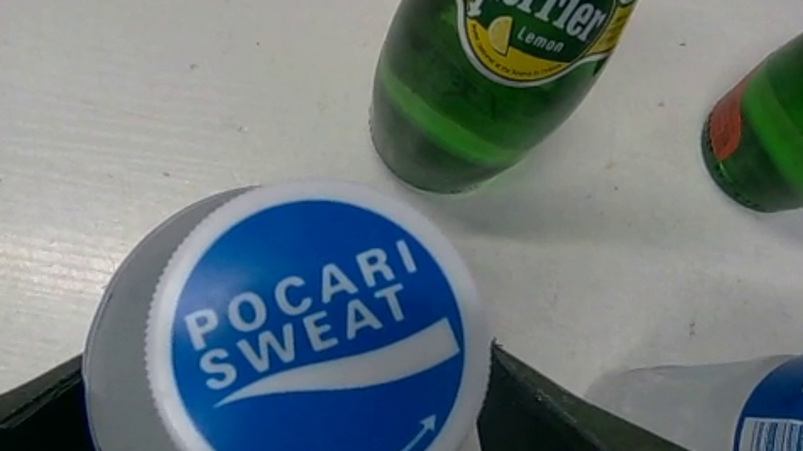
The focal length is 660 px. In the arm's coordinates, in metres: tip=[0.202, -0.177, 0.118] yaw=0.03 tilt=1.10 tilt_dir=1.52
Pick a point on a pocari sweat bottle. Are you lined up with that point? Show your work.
Pocari sweat bottle: at (308, 326)
Where the gripper would land, going straight down: (304, 358)
Error right in the picture ≈ -0.007 m
Error up in the picture ≈ -0.001 m
Picture right, in the arm's axes = (cos(yaw), sin(yaw)) = (cos(0.03), sin(0.03)) = (1.000, 0.030)
Picture up, in the arm's axes = (-sin(yaw), cos(yaw)) = (-0.030, 1.000)
Move = error right * picture right + error up * picture up = -0.007 * (1.000, 0.030) + (-0.001) * (-0.030, 1.000) = (-0.007, -0.001) m
New position = tip + move = (0.202, -0.177) + (-0.007, -0.001) = (0.195, -0.178) m
Length of the move = sqrt((-0.007)^2 + (-0.001)^2) = 0.007 m
Lined up (within 0.02 m)? 0.007 < 0.02, so yes
